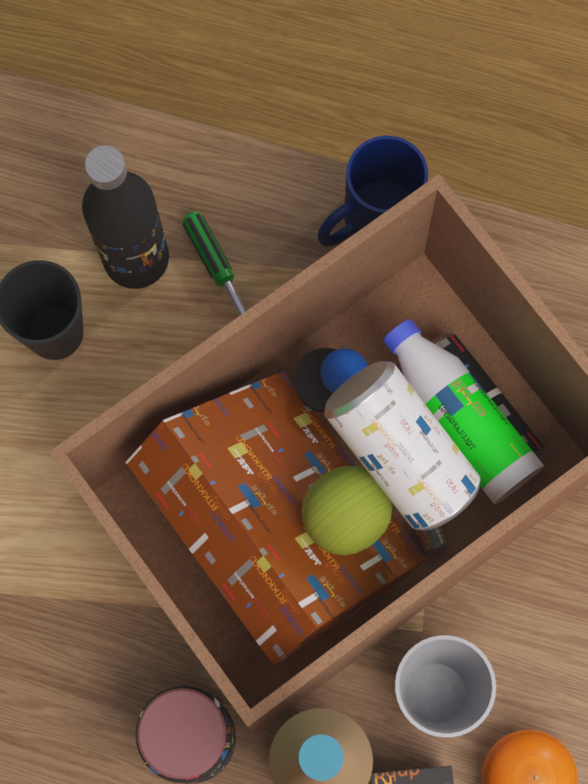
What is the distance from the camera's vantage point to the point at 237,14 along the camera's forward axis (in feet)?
8.544

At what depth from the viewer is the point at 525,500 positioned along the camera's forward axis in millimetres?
1468

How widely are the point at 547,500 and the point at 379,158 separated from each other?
1.181 ft

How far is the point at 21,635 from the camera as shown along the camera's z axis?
4.761 ft

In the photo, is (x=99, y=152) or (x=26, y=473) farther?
(x=26, y=473)

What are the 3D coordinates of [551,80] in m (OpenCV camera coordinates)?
(0.390, -0.471, 2.572)

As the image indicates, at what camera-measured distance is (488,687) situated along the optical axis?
134.5cm

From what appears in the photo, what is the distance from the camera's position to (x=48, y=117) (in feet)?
5.120

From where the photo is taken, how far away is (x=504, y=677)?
56.62 inches

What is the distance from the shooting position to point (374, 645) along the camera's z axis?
1.446 metres

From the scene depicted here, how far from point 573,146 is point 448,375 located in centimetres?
124.3

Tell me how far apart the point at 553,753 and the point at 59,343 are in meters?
0.528

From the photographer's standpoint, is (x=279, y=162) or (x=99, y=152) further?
(x=279, y=162)

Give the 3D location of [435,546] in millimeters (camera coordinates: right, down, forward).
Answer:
(120, 131, 1439)

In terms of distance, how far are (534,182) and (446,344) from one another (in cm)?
114.3

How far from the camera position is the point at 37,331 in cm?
150.8

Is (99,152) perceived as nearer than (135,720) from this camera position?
Yes

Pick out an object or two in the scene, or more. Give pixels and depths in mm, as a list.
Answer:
- bottle (123,220): 1367 mm
- cup (445,686): 1433 mm
